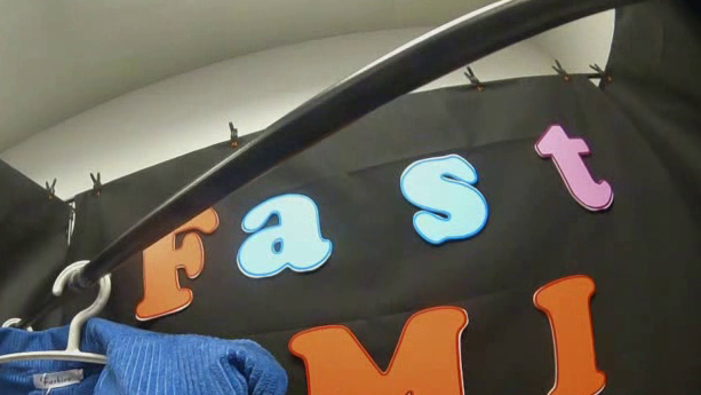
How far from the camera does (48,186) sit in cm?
105.3

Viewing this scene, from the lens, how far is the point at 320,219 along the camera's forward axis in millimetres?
889

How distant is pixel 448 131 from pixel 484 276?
451 millimetres

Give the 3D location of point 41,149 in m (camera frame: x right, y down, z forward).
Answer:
(-2.115, -0.515, 1.923)

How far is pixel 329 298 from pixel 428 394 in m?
0.315

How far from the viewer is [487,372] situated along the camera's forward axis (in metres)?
0.616

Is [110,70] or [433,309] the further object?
[110,70]

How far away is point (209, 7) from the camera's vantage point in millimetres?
1795

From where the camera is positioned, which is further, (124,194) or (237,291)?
(124,194)

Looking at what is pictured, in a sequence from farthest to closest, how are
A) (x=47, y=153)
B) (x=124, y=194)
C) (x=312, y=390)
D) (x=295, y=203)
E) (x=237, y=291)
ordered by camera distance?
(x=47, y=153), (x=124, y=194), (x=295, y=203), (x=237, y=291), (x=312, y=390)

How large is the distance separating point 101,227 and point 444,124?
3.798 ft

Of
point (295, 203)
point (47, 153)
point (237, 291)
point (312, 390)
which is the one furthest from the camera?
point (47, 153)

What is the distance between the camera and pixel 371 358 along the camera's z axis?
0.667 m

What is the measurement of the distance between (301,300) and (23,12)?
2.404m

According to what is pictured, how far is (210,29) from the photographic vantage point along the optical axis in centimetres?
192.8

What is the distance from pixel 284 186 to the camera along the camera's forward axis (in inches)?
38.30

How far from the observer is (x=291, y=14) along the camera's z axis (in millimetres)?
1959

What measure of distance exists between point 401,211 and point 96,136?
194.8cm

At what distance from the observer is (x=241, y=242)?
889mm

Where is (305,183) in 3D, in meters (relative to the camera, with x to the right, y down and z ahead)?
(-0.116, -0.040, 0.962)

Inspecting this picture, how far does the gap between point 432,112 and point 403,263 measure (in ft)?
1.698

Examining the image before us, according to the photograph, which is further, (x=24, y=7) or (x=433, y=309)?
(x=24, y=7)

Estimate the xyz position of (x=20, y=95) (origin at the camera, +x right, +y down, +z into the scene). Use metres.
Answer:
(-2.173, -0.994, 1.729)
